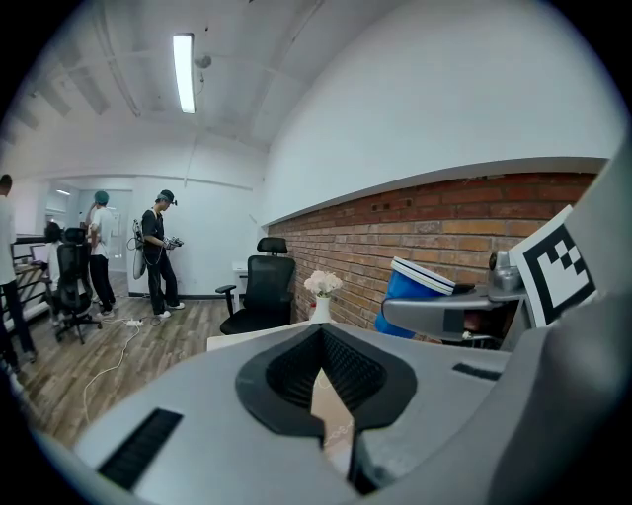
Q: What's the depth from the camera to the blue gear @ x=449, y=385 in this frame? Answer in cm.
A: I don't see a blue gear.
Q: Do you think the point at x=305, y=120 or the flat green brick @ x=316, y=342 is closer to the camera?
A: There isn't a flat green brick in this view.
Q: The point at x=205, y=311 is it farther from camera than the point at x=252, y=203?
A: no
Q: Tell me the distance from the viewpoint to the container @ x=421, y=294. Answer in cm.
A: 12.4 centimeters
